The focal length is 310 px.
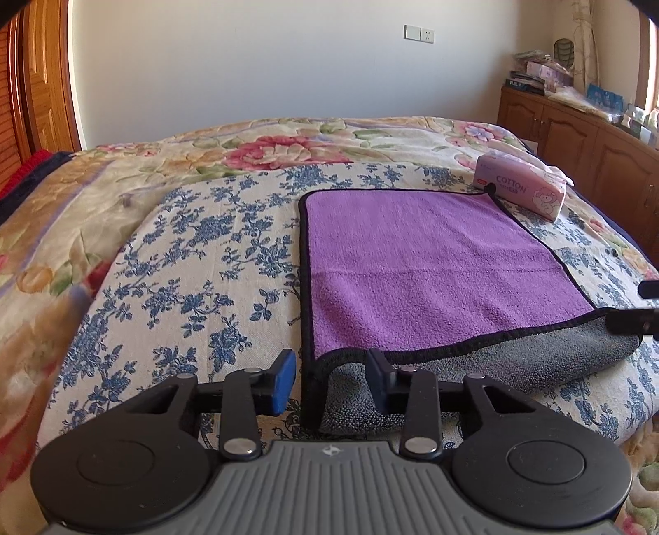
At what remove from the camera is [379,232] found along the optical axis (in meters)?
0.315

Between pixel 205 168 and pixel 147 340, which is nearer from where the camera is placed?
pixel 147 340

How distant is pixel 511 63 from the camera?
1.260m

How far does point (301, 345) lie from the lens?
201 millimetres

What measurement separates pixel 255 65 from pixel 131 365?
1.572 m

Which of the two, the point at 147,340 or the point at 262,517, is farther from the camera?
the point at 147,340

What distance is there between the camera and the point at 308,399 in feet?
0.490

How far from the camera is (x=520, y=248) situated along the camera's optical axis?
29.6 cm

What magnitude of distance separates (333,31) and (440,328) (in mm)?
1601

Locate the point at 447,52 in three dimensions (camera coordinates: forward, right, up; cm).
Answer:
(124.2, 63.1, 128.7)

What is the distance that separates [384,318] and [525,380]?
0.109 m

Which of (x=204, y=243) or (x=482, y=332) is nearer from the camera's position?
(x=482, y=332)

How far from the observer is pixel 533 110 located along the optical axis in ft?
3.903

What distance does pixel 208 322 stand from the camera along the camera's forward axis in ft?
0.705

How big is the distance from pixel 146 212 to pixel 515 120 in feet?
6.090

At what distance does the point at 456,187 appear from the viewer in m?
0.453

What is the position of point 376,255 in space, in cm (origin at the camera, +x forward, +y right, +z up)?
(28.0, 4.0, 2.8)
